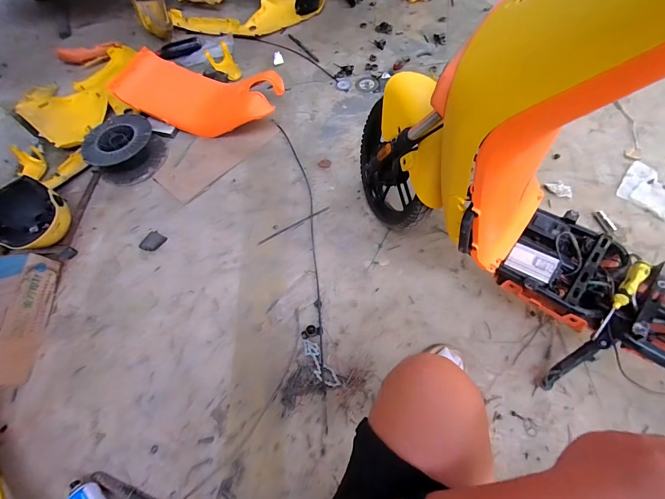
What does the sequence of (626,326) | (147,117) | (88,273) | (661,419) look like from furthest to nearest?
(147,117) > (88,273) > (661,419) > (626,326)

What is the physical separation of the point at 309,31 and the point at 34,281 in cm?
172.8

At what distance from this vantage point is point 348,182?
3.825ft

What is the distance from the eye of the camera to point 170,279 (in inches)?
39.85

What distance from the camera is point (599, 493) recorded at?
22.7 cm

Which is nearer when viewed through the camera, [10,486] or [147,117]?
[10,486]

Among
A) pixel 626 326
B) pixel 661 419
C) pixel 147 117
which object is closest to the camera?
pixel 626 326

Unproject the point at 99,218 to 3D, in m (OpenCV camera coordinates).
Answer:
(-0.885, -0.118, 1.163)

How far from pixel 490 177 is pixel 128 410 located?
102.1cm

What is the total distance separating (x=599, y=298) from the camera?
704 millimetres

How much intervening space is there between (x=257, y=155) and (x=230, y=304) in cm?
63.2

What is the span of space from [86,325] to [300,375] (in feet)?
2.255

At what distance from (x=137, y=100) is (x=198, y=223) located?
672 millimetres

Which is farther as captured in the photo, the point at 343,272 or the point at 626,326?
the point at 343,272

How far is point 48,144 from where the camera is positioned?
135.4 cm

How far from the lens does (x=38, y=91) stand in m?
1.649

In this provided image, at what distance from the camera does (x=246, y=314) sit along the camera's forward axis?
0.940m

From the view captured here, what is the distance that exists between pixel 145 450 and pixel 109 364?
265mm

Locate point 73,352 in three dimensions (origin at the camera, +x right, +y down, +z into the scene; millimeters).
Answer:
(-761, 301, 901)

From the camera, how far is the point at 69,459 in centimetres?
76.0

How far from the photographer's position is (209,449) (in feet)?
2.565

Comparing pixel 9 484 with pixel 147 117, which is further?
pixel 147 117

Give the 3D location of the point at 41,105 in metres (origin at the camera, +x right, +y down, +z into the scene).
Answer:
(-1.556, -0.768, 1.641)
